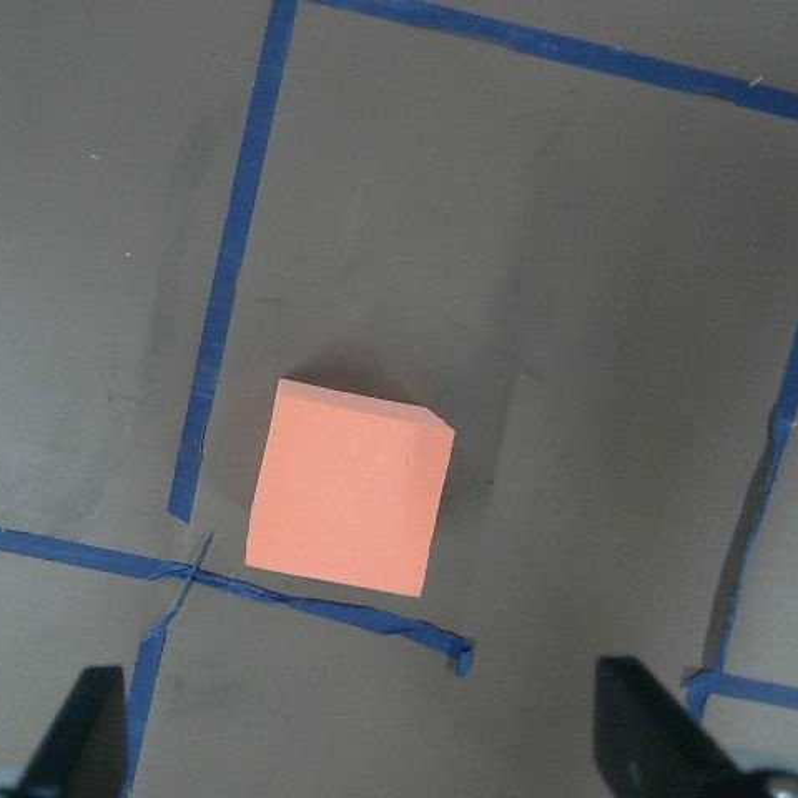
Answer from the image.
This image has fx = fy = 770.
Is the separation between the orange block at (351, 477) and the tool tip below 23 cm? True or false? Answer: true
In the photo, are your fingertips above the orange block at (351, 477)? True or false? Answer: false
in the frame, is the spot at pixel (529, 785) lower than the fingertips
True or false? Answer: true
